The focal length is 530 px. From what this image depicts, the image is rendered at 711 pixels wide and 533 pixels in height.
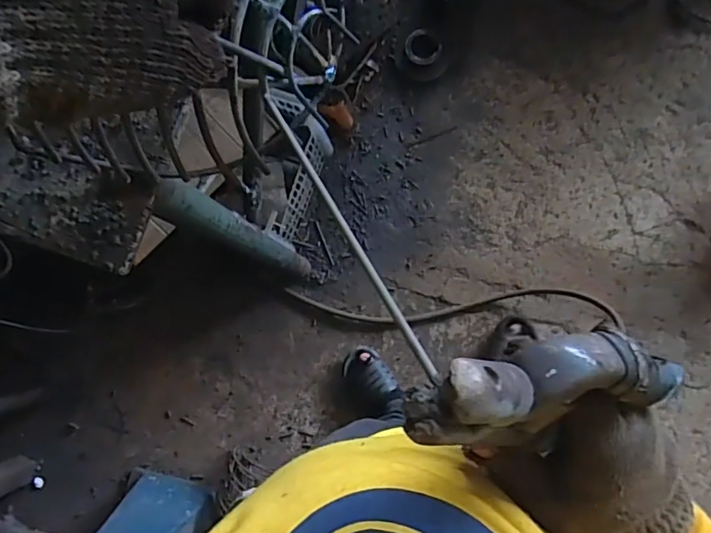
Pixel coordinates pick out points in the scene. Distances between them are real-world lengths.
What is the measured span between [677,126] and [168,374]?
130.1 cm

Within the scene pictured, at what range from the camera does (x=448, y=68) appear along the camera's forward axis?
1.26 meters

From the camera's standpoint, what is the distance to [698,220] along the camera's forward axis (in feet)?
3.88

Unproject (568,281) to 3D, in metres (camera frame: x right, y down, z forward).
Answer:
(0.475, 0.034, 1.191)

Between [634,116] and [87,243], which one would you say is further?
[634,116]

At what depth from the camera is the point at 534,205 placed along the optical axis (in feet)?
4.02

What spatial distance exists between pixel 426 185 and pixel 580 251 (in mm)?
374

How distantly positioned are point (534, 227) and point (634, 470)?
998 mm

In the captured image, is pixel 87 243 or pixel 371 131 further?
pixel 371 131

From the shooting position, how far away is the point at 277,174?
43.11 inches

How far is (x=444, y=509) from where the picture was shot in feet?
0.87

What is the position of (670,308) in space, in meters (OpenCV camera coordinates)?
(0.683, 0.090, 1.159)

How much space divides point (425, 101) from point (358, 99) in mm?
158

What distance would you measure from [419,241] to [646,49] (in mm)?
730

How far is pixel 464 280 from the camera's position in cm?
121.1

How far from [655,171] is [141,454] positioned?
1.34m

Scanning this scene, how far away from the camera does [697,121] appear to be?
1208 mm

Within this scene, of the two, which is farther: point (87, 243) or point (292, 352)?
point (292, 352)

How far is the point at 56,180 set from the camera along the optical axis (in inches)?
15.05

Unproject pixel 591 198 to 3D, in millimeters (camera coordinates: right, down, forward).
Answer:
(534, -154, 1209)

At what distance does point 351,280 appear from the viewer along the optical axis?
49.09 inches
